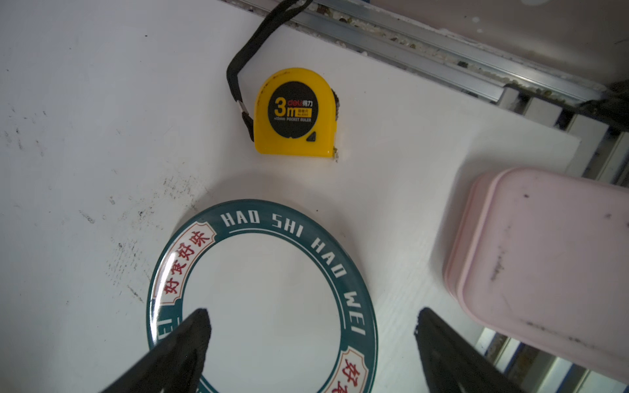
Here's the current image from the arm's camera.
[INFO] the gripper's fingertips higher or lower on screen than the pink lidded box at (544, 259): Lower.
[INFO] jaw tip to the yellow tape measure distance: 0.11 m.
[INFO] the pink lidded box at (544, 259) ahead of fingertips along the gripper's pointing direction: 0.03 m.
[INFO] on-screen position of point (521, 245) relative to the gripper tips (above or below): Above.
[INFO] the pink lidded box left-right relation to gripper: Right.
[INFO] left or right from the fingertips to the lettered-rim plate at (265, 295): Left.
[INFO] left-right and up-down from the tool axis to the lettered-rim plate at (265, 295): Left by 0.04 m, down by 0.06 m.
